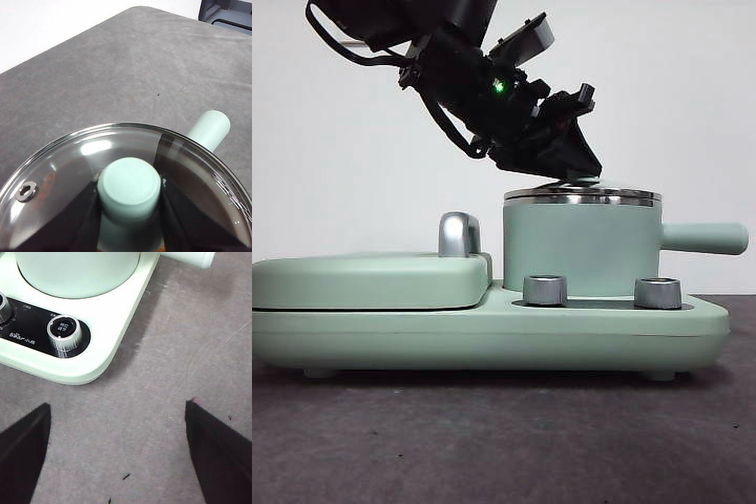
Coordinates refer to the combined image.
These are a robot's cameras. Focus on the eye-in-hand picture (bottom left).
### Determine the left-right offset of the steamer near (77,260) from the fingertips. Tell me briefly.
Approximately 1.5 inches left.

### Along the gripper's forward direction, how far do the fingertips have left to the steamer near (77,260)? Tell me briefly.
That'd be 8.3 inches.

